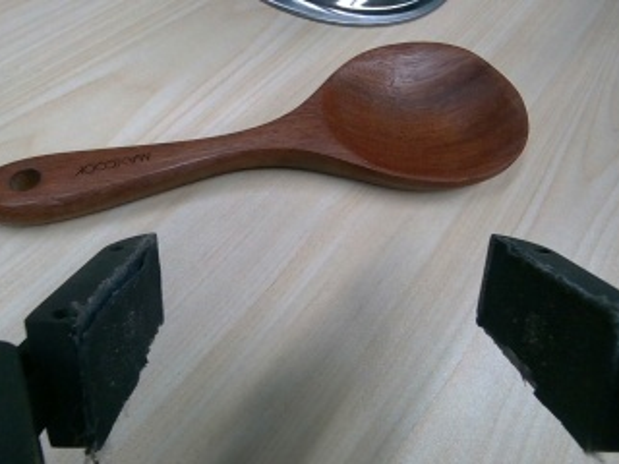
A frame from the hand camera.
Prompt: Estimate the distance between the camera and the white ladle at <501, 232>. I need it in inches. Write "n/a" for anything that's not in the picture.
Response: n/a

